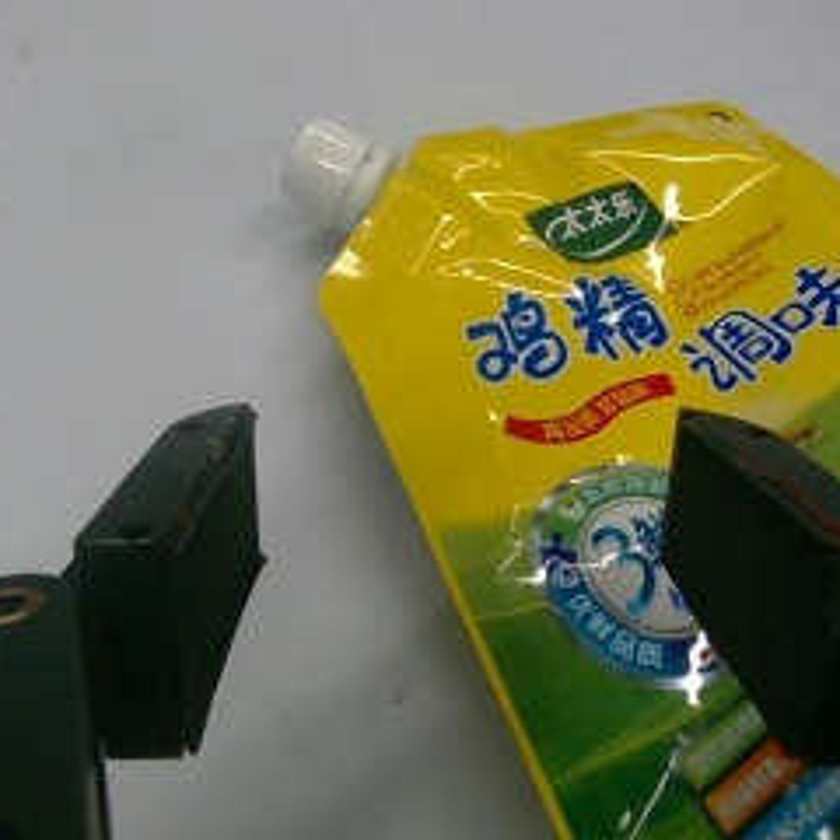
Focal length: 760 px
I'm wondering whether the white screw cap at column 341, row 166 is less wide than 4 centimetres. Answer in JSON.
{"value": true}
Checking: how far is the yellow pouch at column 614, row 271 from the white screw cap at column 341, row 166? Report lengths in cm. Answer in JSON.
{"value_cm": 6.7}
